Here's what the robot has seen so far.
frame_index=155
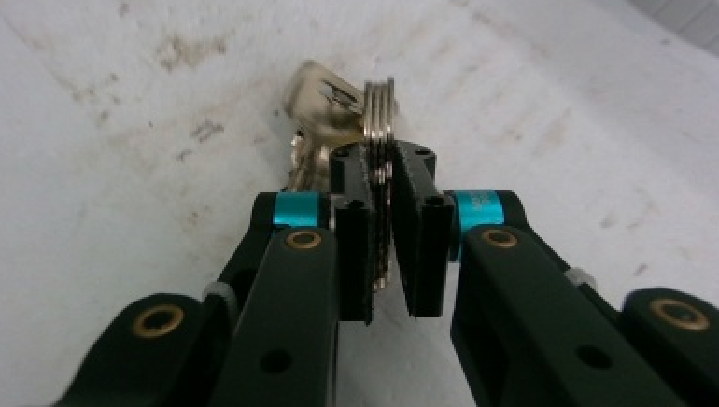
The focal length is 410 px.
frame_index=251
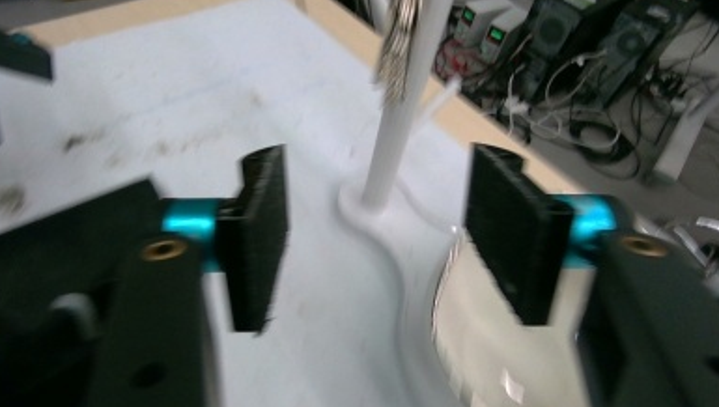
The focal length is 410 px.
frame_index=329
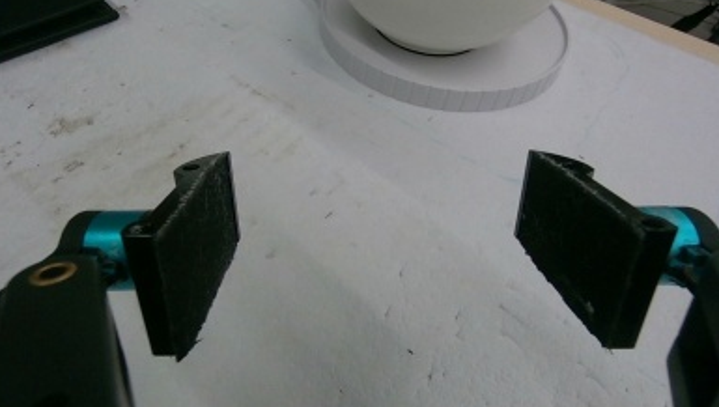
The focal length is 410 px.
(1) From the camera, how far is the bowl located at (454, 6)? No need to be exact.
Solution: Somewhere near 20 centimetres.
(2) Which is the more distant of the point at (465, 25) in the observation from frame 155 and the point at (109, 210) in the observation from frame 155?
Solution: Farther: the point at (465, 25) in the observation from frame 155
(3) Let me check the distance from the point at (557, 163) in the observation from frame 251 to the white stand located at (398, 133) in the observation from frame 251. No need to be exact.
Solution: The distance is about 127 centimetres.
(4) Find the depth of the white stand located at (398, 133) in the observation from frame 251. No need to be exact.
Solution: That's 25 centimetres.
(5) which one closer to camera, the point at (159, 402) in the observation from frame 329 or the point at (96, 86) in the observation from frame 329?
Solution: The point at (159, 402) in the observation from frame 329, I think.
